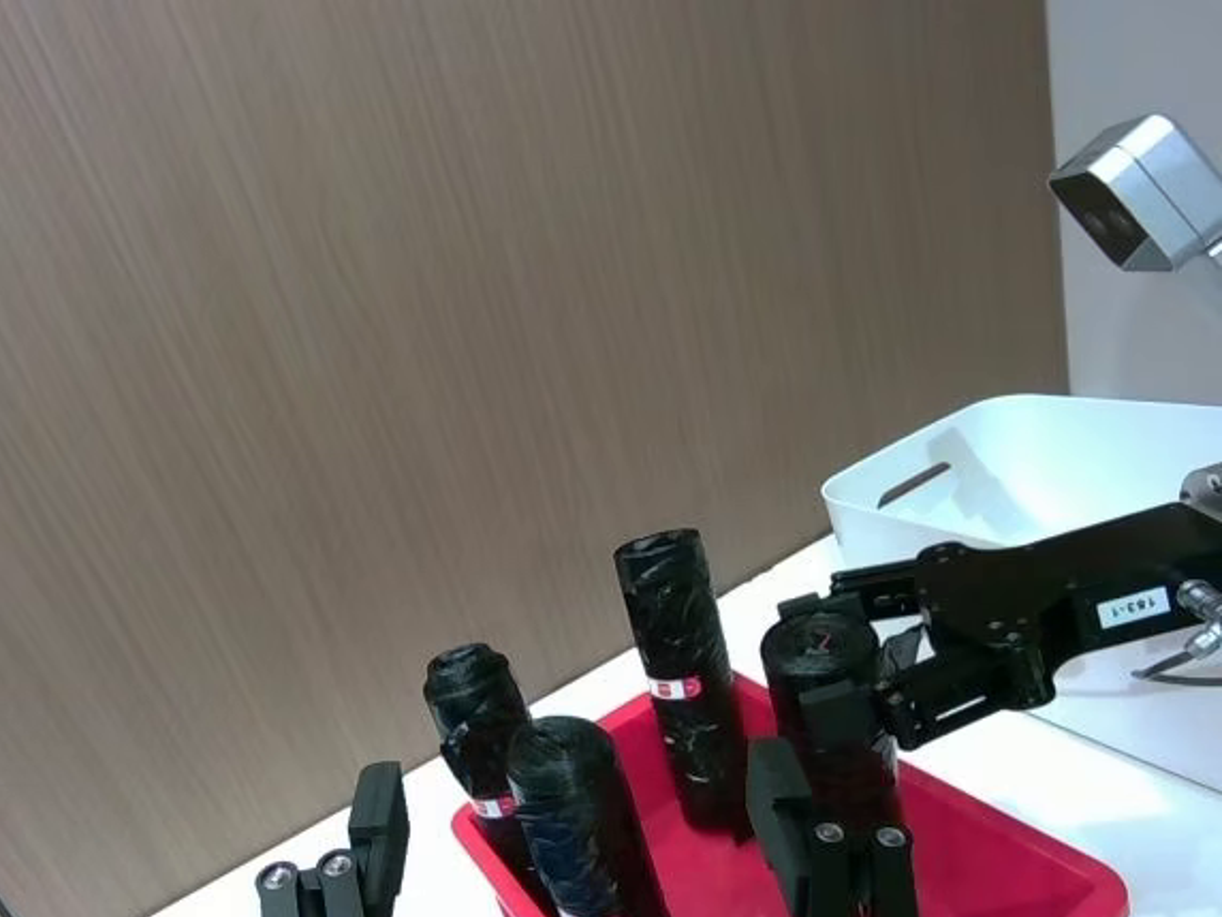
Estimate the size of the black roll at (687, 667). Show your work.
True span ≈ 16.3 cm
Edge pixels: (654, 534), (727, 829)
Span in pixels = sqrt((727 - 654)^2 + (829 - 534)^2) = 304 px
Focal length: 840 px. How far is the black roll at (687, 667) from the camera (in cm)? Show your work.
Distance from the camera = focal length * true span / span in pixels = 840 * 16.3 / 304 = 45.0 cm
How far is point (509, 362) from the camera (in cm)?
58.0
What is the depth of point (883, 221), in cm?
70.4
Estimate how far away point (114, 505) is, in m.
0.487
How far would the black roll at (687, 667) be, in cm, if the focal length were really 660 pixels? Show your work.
Distance from the camera = focal length * true span / span in pixels = 660 * 16.3 / 304 = 35.4 cm
